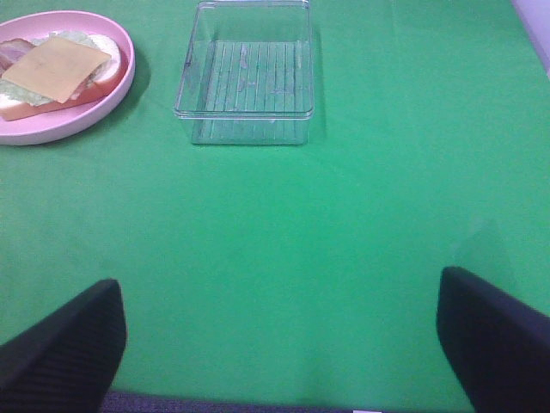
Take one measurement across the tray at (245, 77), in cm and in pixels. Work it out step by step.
Real size: about 15.1 cm
Edges: (182, 72), (313, 72)
Size in pixels = 313 - 182 = 131 px
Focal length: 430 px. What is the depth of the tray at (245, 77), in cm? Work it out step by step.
Depth = focal length * real size / size in pixels = 430 * 15.1 / 131 = 49.6 cm
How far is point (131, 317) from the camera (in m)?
0.340
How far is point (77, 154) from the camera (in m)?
0.437
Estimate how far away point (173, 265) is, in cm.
36.5
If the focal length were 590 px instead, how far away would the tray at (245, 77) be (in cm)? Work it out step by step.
Depth = focal length * real size / size in pixels = 590 * 15.1 / 131 = 68.0 cm
